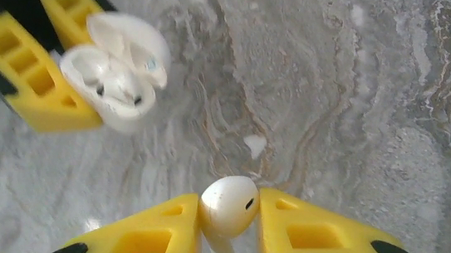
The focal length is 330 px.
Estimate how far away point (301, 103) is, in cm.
28.3
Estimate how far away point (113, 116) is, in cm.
14.0
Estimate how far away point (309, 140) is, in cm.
26.0
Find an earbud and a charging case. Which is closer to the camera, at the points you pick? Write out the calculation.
Earbud: pixel (228, 206), depth: about 8.6 cm
Charging case: pixel (116, 73), depth: about 14.1 cm
Comparison: 8.6 < 14.1
Closer to the camera: earbud
